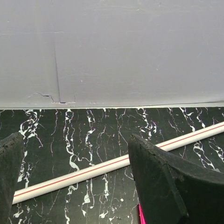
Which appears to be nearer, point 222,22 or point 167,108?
point 222,22

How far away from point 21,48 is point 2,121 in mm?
229

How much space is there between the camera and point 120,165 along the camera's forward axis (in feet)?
1.613

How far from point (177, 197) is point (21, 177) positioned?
1.538ft

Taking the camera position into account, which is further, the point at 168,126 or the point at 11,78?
the point at 168,126

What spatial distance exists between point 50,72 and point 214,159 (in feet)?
1.544

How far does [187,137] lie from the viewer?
55.5cm

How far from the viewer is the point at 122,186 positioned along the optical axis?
19.04 inches

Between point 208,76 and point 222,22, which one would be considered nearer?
point 222,22

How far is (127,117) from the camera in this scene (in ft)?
1.954

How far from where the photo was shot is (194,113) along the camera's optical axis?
630 mm

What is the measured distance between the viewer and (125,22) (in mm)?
420

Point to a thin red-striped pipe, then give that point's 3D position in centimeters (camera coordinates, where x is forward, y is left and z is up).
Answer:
[107, 165], at (48.1, 1.1, -12.7)

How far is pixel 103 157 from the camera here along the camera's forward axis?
0.517 metres

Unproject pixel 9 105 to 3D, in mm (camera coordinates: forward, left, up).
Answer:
(562, 305, 19)

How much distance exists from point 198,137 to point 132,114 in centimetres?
17.9

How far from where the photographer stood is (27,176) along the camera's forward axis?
0.463m

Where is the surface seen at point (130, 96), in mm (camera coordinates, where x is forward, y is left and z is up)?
(606, -51, 44)
